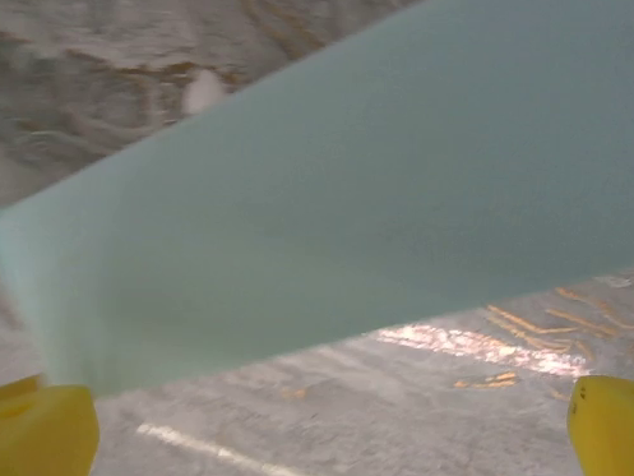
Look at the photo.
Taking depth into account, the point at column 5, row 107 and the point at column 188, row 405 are 16 cm apart.
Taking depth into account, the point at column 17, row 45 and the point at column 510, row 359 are 24 cm apart.
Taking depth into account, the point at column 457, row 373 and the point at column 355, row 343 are 4 cm apart.
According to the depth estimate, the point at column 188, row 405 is 24 cm from the camera.
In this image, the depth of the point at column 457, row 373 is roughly 19 cm.
